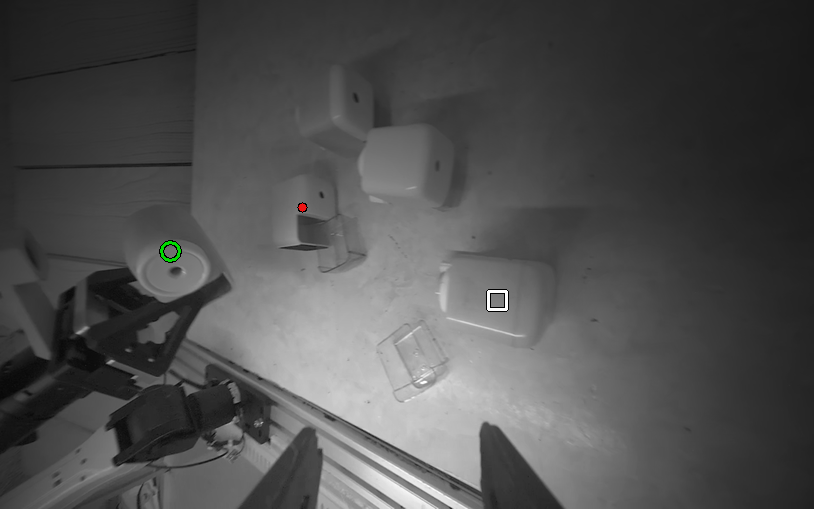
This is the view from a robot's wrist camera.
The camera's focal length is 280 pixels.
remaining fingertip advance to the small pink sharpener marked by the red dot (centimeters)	25.9
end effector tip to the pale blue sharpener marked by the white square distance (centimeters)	11.6
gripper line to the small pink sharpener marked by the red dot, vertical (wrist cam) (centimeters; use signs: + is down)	-0.3
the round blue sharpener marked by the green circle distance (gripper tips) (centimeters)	23.8
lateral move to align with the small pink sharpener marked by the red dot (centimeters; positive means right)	-11.6
